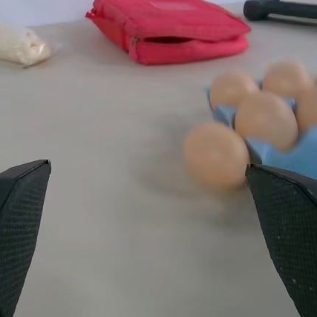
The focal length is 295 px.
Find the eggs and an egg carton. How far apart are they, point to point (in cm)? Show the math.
Eggs: at (216, 154), depth ≈ 17.3 cm
Egg carton: at (307, 153), depth ≈ 17.6 cm
Offset in the image plane ≈ 5.7 cm
Depth offset = 17.6 − 17.3 = 0.3 cm
Distance = √(offset in the image plane² + depth offset²) = √(5.7² + 0.3²) = 5.7 cm
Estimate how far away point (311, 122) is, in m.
0.20
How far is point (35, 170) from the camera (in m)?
0.09
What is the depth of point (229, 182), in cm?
17.1
